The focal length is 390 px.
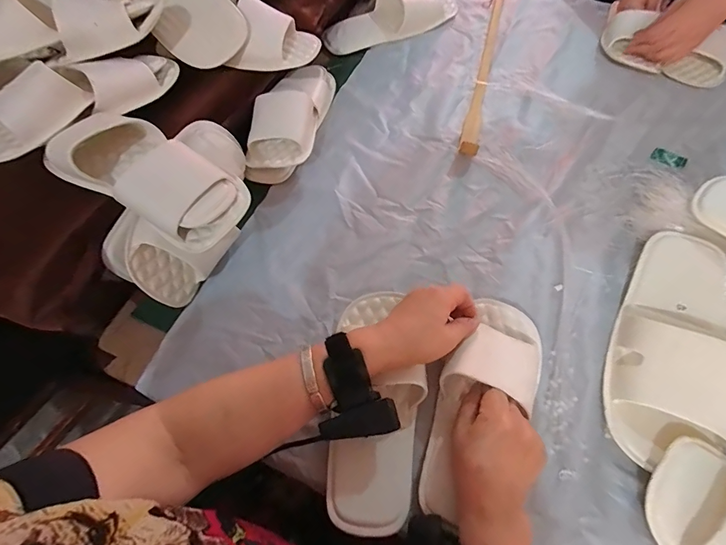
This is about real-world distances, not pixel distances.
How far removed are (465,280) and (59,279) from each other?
458 mm

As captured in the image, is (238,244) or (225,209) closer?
(225,209)

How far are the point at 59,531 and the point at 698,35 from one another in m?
0.929

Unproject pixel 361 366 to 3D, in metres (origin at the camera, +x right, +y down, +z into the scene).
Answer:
(-0.001, 0.085, 0.353)

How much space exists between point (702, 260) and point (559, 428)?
0.268 m

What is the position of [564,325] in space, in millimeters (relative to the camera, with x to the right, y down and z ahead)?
(232, 61, 451)

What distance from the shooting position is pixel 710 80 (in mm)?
642

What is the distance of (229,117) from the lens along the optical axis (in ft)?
1.849

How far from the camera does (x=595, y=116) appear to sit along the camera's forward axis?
61.6cm

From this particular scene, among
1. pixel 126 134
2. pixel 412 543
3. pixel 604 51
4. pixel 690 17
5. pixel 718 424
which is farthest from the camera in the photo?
pixel 604 51

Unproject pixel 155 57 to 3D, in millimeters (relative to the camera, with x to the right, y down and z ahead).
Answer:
(-264, -273, 497)

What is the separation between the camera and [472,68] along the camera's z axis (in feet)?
2.224

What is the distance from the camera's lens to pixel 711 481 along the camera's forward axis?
359 millimetres

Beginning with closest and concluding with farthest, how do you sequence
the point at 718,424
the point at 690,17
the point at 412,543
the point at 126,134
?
the point at 718,424 < the point at 126,134 < the point at 412,543 < the point at 690,17

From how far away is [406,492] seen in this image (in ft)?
1.218

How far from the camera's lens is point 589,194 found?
1.765 ft

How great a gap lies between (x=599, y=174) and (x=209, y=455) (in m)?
0.593

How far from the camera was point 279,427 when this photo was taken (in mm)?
336

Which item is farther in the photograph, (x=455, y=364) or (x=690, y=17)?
(x=690, y=17)

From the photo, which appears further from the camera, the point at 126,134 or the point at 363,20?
the point at 363,20

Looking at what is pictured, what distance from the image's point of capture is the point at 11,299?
0.407m

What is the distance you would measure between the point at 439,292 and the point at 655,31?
597 mm

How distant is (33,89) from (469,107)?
56.9 centimetres
